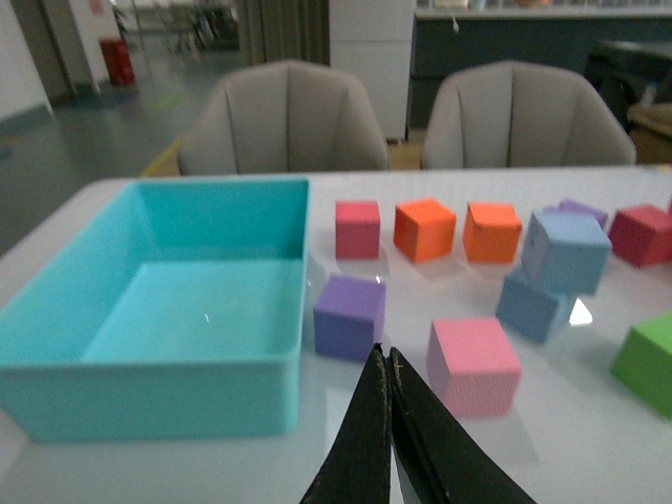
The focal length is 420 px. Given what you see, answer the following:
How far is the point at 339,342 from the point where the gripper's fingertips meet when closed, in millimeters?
307

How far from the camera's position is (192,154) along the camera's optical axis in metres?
0.926

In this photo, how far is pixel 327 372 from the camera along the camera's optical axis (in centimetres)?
40.7

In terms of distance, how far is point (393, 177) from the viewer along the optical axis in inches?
32.07

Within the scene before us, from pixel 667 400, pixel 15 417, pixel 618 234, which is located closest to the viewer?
pixel 15 417

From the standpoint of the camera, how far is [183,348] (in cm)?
43.8

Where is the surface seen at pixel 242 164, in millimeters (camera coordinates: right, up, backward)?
(-230, 231, -1030)

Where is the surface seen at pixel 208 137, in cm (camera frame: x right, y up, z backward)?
(-28.7, 27.4, -94.4)

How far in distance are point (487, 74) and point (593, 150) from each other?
0.991ft

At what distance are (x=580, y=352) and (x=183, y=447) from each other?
0.389 m

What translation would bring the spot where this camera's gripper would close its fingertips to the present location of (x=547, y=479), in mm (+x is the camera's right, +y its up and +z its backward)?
(153, -147, -215)

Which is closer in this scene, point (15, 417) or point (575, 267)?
point (15, 417)

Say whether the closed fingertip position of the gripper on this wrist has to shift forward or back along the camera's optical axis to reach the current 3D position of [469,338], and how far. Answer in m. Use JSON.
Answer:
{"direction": "forward", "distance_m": 0.252}

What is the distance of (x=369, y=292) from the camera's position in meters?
0.405

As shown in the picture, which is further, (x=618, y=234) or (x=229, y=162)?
(x=229, y=162)

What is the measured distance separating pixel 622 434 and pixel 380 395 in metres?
0.374

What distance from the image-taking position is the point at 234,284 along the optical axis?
1.733 feet

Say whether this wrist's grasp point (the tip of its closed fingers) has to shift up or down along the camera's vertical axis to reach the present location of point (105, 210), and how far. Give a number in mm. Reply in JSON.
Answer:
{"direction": "up", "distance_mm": 75}

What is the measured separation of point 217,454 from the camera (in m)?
0.336

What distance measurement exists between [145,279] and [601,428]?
0.519 meters

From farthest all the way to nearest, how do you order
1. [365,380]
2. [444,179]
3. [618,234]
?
1. [444,179]
2. [618,234]
3. [365,380]

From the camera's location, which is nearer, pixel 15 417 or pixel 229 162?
pixel 15 417

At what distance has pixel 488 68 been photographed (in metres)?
1.009

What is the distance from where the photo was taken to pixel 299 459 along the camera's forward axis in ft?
1.092

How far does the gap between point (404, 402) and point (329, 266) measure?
1.587ft

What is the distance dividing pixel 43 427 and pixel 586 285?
482 millimetres

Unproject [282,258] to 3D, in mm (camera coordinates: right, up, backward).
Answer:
(-72, -1, -573)
